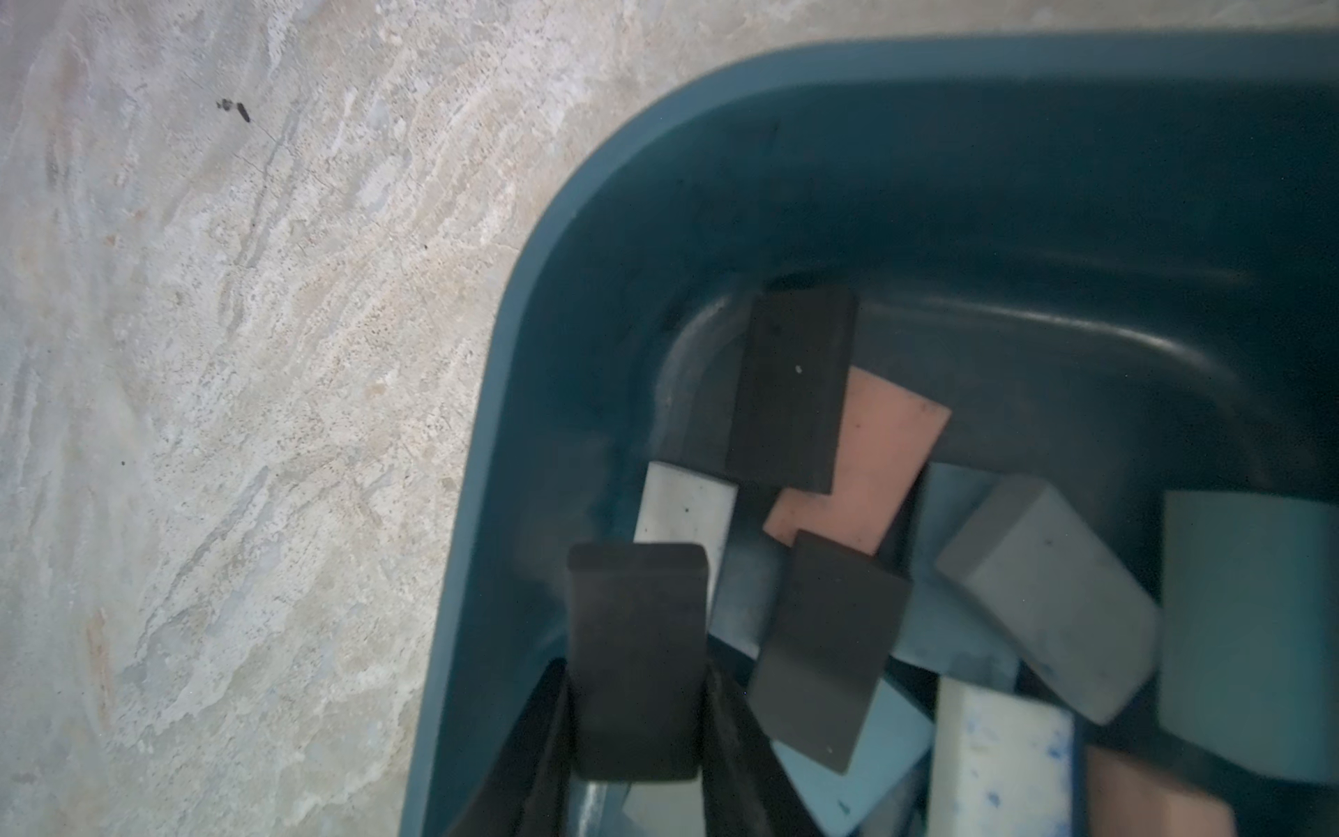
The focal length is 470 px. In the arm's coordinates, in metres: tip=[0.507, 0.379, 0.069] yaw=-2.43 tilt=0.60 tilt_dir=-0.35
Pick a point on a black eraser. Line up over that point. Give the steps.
Black eraser: pixel (637, 616)
Where the gripper would land: (641, 686)
Gap right in the image ≈ 0.004 m
Gap up in the image ≈ 0.018 m
Image right, in the arm's axes = (cos(yaw), sin(yaw)) = (cos(-2.43), sin(-2.43)) = (-0.757, -0.653)
Image up, in the arm's axes = (-sin(yaw), cos(yaw)) = (0.653, -0.757)
Move = gap right * image right + gap up * image up = 0.004 * (-0.757, -0.653) + 0.018 * (0.653, -0.757) = (0.009, -0.016) m
New position = tip + move = (0.507, 0.379) + (0.009, -0.016) = (0.516, 0.363) m
Distance to move = sqrt(0.009^2 + (-0.016)^2) = 0.018 m
Lined up to begin with (within 0.02 m)? 0.018 < 0.02, so yes
